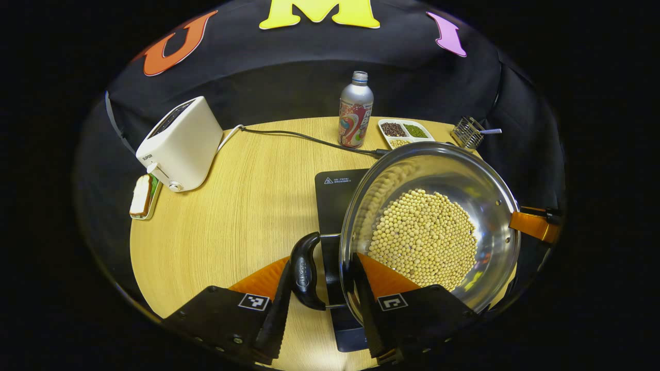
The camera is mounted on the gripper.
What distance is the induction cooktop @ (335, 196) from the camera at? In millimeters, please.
Roughly 220 millimeters
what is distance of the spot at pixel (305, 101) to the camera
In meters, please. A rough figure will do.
Roughly 0.43 meters
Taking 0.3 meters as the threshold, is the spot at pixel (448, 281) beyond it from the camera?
No
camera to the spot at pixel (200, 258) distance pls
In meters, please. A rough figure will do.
Roughly 0.20 meters
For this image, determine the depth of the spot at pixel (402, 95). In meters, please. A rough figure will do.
Roughly 0.45 meters
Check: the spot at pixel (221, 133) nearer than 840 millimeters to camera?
Yes
